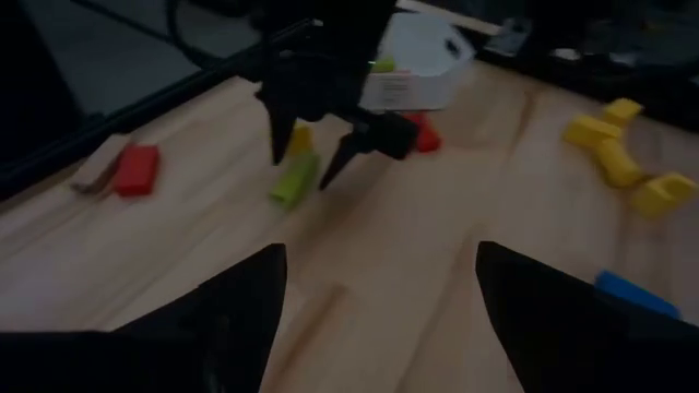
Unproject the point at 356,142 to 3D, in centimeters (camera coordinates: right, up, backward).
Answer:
(0.4, 5.1, -31.6)

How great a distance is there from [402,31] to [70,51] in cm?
252.5

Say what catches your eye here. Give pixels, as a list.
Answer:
- yellow block (299,139)

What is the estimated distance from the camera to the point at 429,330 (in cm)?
28.6

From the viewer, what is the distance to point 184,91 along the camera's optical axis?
1.497ft

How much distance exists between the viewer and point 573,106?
1.804 ft

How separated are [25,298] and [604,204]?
0.565 meters

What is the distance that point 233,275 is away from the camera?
8.2 cm

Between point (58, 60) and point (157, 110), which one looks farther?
point (58, 60)

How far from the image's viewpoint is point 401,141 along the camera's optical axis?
0.996 ft

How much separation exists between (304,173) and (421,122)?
0.178 metres

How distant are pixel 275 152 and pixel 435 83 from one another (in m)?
0.236

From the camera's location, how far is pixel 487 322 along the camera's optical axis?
0.294m

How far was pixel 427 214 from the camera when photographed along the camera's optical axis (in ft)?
1.210

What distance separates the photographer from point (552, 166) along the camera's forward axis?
1.451 ft

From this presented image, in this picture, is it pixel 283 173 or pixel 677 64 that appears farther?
pixel 677 64

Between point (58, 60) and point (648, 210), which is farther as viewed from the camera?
point (58, 60)

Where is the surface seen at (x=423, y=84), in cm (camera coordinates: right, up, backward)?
(9.3, 15.1, -46.2)
